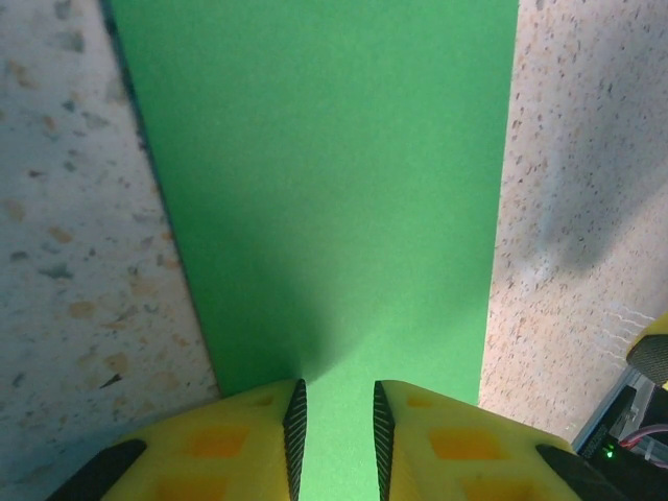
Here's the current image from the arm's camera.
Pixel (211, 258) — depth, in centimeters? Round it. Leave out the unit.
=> 7
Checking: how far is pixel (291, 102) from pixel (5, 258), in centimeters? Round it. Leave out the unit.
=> 5
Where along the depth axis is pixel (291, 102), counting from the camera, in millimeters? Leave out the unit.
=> 70
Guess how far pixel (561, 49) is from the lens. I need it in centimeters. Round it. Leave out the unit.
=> 12
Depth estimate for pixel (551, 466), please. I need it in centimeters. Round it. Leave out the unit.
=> 6
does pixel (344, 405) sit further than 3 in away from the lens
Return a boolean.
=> true
